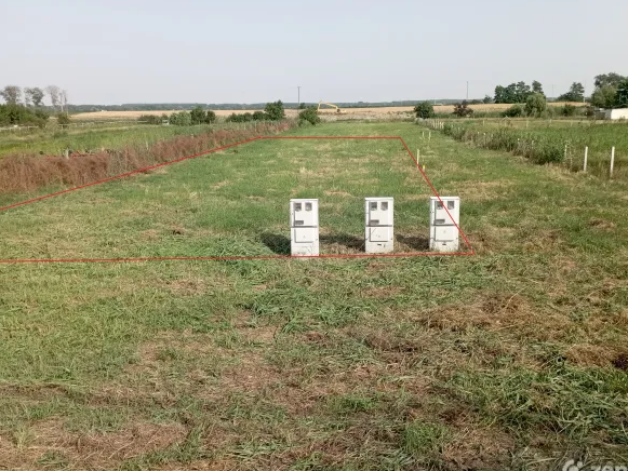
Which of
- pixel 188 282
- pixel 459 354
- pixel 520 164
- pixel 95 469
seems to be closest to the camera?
pixel 95 469

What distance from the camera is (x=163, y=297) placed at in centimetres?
757

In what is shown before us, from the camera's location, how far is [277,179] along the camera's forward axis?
786 inches

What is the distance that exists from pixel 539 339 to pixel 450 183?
1276cm

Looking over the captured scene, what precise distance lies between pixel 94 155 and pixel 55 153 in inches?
200

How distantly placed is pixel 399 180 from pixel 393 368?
46.4 feet

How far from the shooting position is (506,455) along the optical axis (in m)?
3.98

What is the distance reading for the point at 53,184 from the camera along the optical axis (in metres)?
19.0

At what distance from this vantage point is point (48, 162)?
765 inches

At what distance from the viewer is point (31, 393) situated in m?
5.09

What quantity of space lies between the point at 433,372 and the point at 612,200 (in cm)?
1083

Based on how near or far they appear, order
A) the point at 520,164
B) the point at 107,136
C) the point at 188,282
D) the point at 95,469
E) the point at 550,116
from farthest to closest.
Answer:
the point at 550,116, the point at 107,136, the point at 520,164, the point at 188,282, the point at 95,469

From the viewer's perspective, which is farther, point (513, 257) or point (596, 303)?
point (513, 257)

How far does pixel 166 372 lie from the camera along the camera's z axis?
5.43 meters

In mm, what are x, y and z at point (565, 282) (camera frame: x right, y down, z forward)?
(3517, 656, 7686)

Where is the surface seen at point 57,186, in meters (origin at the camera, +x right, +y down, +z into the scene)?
(-8.67, -1.67, 18.75)

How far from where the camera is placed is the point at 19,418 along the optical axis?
15.3 feet

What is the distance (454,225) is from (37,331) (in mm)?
6450

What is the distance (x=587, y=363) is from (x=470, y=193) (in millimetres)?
10933

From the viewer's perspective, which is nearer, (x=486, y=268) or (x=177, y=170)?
(x=486, y=268)

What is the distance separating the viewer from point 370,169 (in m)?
23.1

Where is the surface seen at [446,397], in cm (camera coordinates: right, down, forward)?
(116, 140, 480)

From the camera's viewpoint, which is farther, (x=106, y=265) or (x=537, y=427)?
(x=106, y=265)
